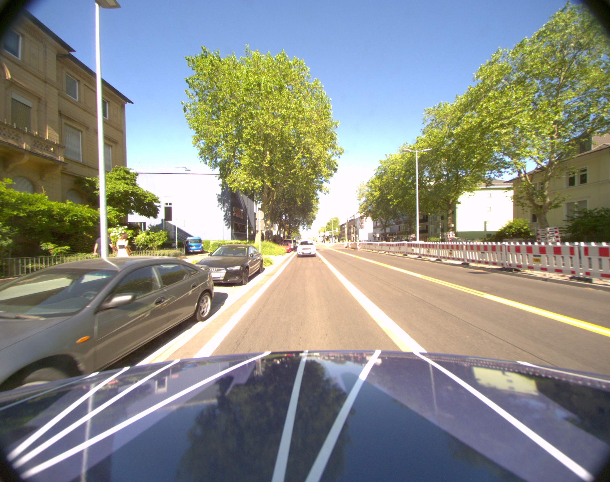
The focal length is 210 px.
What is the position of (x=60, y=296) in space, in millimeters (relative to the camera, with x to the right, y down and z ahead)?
(-2761, 592, 2404)

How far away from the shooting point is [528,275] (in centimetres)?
784

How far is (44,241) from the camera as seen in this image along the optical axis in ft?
29.6

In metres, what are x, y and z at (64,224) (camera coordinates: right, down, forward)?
(-11.31, -0.90, 10.03)

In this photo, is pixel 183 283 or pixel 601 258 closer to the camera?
pixel 183 283

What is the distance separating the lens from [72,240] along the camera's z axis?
9.86 metres

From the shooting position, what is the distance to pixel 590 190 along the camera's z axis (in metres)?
22.0

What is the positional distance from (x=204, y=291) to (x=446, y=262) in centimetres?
1307

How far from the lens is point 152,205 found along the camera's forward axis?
46.5ft

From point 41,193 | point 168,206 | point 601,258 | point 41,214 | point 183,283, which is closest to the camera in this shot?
point 183,283

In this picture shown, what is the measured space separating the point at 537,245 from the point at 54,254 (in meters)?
34.8

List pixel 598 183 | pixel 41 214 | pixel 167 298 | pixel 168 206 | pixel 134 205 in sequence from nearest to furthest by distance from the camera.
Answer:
pixel 167 298 → pixel 41 214 → pixel 134 205 → pixel 598 183 → pixel 168 206

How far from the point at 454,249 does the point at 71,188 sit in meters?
21.8

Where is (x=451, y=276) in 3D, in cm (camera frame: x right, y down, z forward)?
(610, 137, 897)

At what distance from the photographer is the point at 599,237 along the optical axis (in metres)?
18.7

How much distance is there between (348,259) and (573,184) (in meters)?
27.4

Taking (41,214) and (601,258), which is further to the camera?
(41,214)

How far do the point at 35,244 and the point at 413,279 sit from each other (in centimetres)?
1582

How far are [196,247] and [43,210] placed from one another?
1356 cm

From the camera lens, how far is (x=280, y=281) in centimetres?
919

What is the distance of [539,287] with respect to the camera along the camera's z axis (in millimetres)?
6669

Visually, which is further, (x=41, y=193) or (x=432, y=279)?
(x=41, y=193)

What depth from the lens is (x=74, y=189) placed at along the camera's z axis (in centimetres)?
1261
